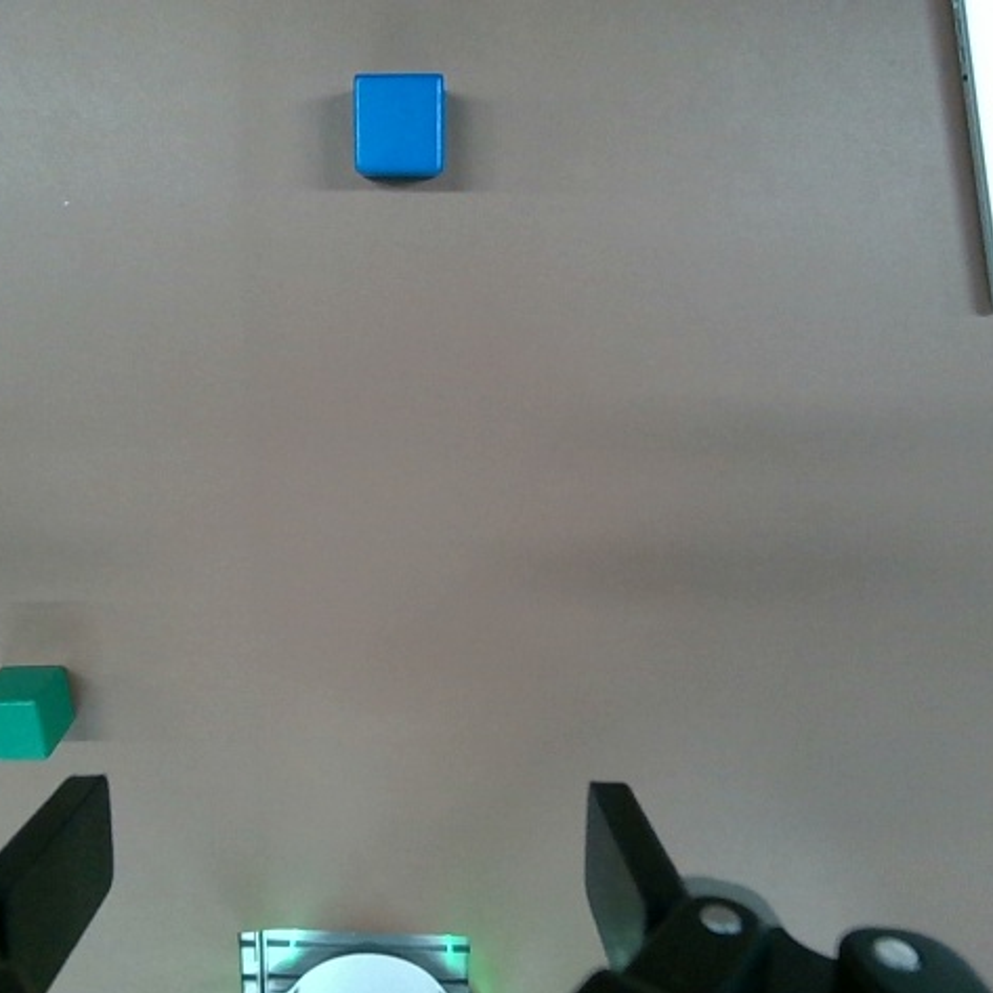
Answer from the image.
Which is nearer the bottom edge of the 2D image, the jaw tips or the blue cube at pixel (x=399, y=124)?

the jaw tips

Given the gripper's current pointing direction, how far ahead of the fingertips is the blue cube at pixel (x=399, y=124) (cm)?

~30.7 centimeters

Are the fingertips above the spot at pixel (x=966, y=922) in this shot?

yes

